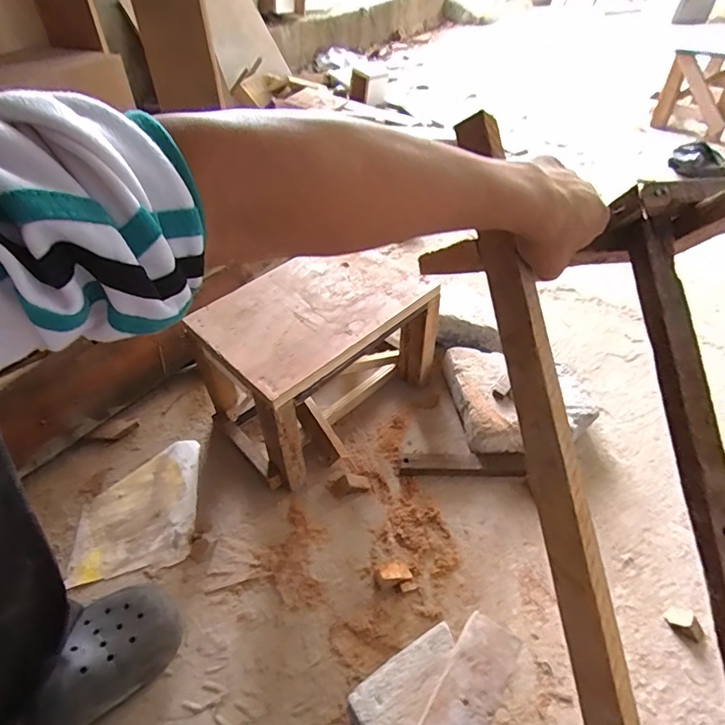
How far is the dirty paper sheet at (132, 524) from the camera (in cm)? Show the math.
Edges: (195, 440), (66, 588)
True span ≈ 29.9 cm
Span in pixels = √((195 - 66)² + (588 - 440)²) = 196 px
Focal length ≈ 470 px
Distance from the camera = focal length × true span / span in pixels = 470 × 29.9 / 196 = 71.7 cm
